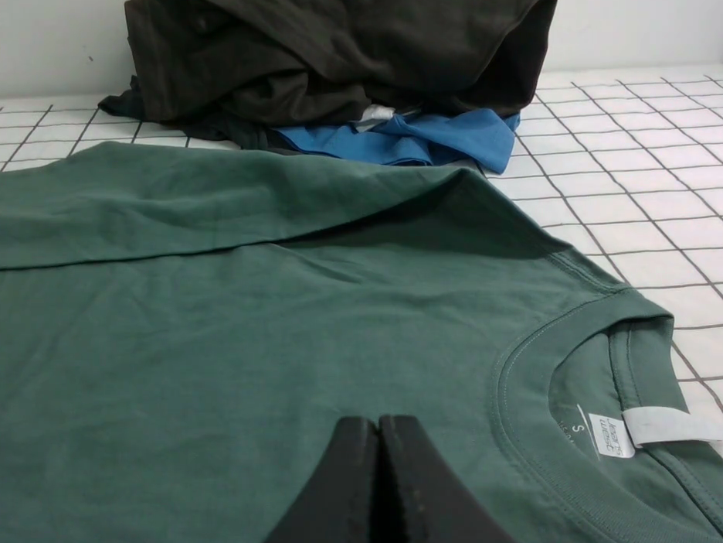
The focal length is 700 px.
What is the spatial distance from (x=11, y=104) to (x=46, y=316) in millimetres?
397

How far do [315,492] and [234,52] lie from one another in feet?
1.831

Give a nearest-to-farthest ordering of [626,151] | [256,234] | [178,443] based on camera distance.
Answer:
[178,443] < [256,234] < [626,151]

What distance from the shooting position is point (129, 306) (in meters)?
0.411

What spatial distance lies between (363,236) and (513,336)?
137 millimetres

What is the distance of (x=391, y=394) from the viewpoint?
343 millimetres

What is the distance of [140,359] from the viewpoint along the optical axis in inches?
14.59

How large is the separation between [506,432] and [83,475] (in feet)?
0.621

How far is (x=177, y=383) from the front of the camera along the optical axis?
354 mm

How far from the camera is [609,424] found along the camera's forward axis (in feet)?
1.057

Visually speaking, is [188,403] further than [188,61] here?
No

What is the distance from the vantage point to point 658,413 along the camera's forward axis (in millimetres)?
327

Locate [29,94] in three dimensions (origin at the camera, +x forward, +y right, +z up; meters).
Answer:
(0.733, -0.345, 0.183)

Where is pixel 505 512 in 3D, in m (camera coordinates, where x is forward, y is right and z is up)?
(0.282, 0.058, -0.097)

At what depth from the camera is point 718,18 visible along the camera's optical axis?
0.745 meters

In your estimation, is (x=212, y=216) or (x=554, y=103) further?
(x=554, y=103)

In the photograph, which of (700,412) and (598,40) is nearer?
(700,412)

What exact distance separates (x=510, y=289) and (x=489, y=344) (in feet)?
0.175

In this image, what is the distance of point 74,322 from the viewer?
0.399m

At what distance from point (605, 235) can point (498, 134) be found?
5.54 inches

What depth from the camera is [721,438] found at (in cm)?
31.2

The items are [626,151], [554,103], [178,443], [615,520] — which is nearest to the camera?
[615,520]

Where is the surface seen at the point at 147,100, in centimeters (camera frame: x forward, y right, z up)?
(62.7, -19.0, 15.2)
